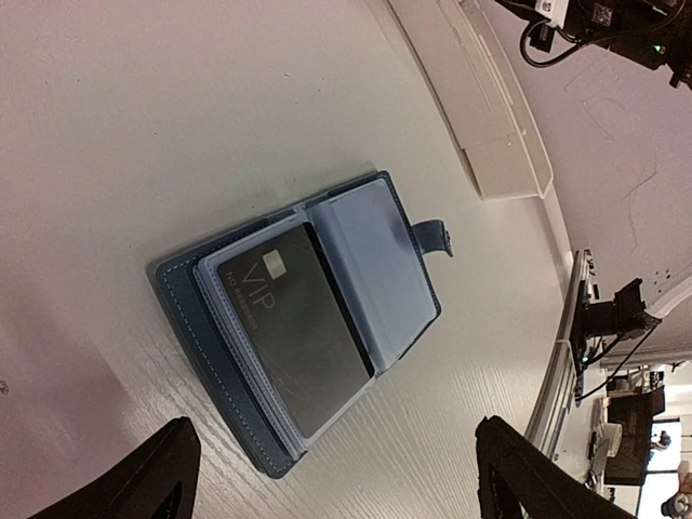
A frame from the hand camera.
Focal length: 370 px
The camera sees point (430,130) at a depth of 11.8 inches.
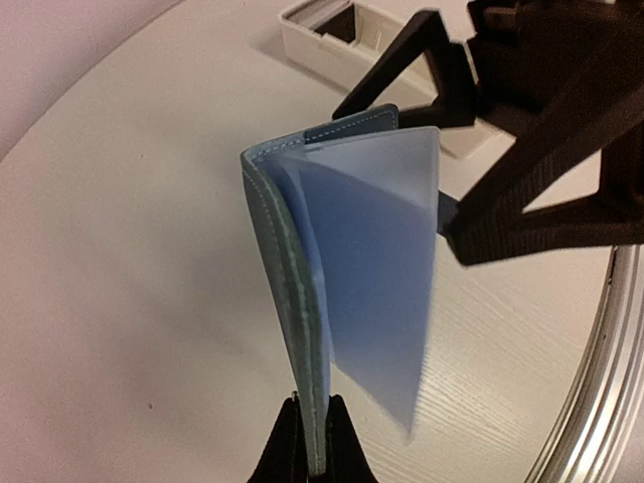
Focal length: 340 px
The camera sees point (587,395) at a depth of 10.2 inches.
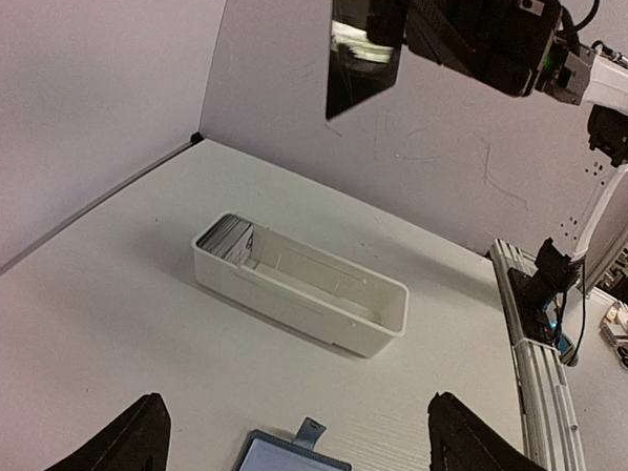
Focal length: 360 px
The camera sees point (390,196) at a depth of 30.6 inches.
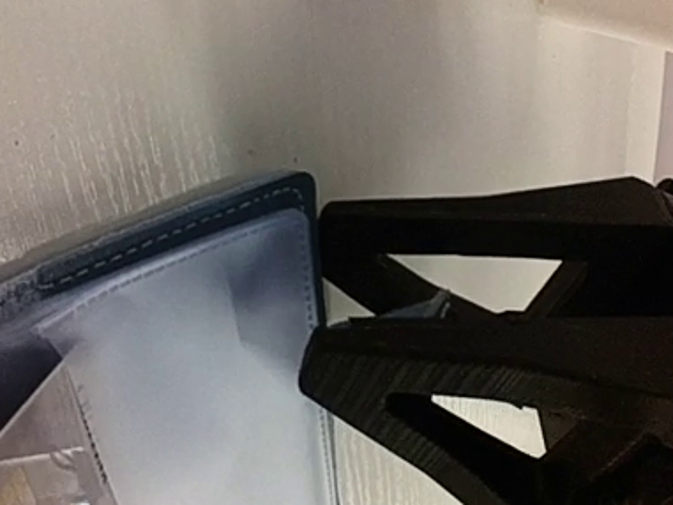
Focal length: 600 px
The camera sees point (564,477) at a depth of 4.4 inches.
